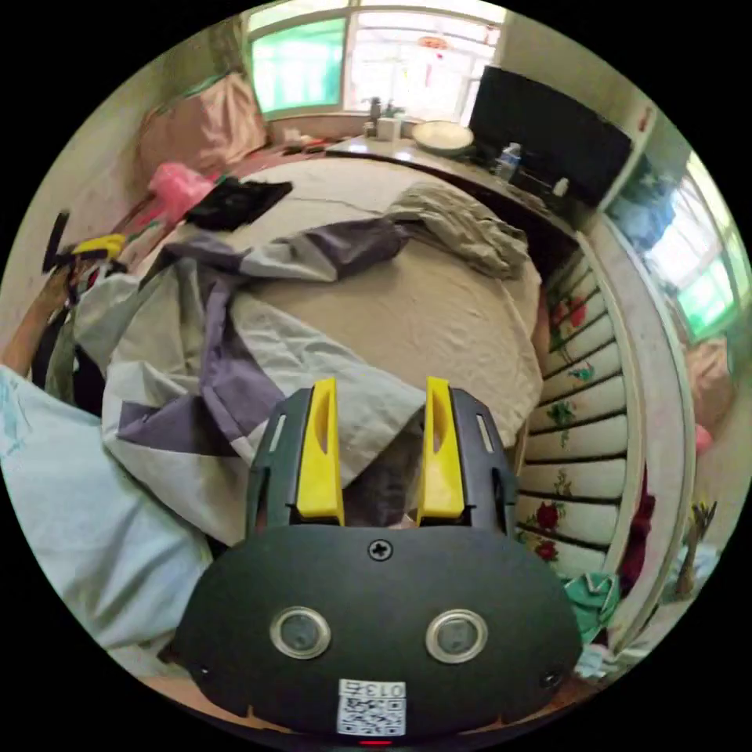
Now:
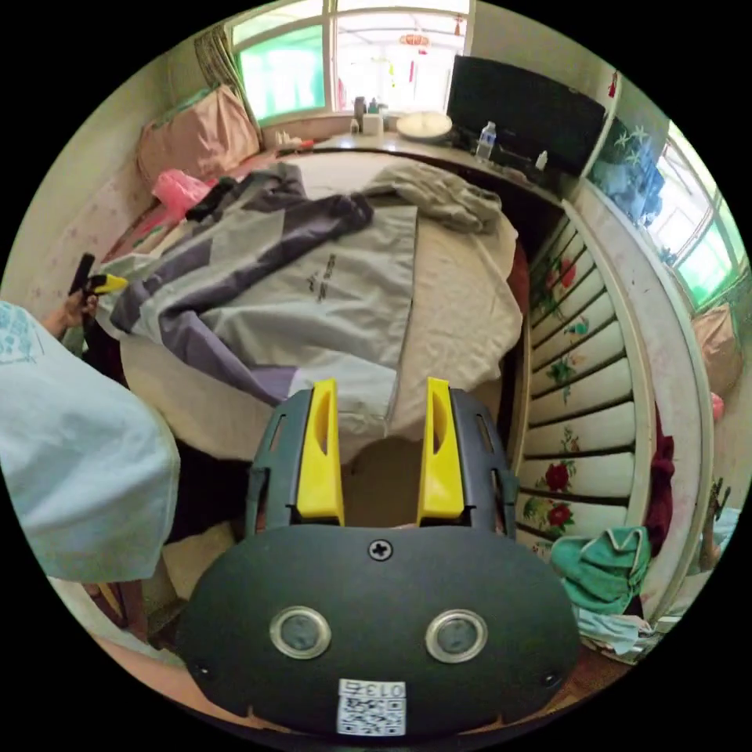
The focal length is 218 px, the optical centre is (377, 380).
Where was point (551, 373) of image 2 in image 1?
[551, 413]
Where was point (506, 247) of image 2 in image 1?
[530, 296]
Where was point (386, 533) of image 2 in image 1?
on the gripper
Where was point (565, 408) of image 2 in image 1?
[561, 452]
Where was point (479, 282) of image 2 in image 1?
[505, 341]
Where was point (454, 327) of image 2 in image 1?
[480, 397]
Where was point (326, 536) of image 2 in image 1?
on the gripper
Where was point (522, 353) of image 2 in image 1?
hidden
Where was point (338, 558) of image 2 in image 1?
on the gripper
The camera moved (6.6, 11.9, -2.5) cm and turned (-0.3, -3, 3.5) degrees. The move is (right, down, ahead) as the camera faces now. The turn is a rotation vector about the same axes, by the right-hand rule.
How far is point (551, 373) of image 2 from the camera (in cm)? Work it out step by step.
Match in image 1: (551, 413)
Lens distortion: too large to triangulate
Depth ≈ 75.7 cm
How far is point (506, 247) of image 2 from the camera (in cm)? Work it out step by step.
Match in image 1: (530, 296)
Lens distortion: too large to triangulate
Depth ≈ 49.9 cm
